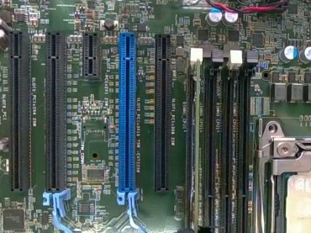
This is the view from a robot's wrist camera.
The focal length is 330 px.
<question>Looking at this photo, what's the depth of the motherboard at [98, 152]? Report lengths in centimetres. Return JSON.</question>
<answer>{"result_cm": 19.8}</answer>
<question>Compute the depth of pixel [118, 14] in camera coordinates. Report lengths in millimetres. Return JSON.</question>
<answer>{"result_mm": 200}</answer>
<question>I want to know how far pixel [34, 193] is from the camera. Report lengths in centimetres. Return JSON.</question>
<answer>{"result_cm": 19.7}</answer>
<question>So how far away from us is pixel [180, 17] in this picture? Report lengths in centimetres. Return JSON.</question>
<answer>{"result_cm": 20.0}</answer>
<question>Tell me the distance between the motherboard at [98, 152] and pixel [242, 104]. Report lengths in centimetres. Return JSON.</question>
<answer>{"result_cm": 9.1}</answer>
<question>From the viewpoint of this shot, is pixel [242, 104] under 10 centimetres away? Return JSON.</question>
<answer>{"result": false}</answer>
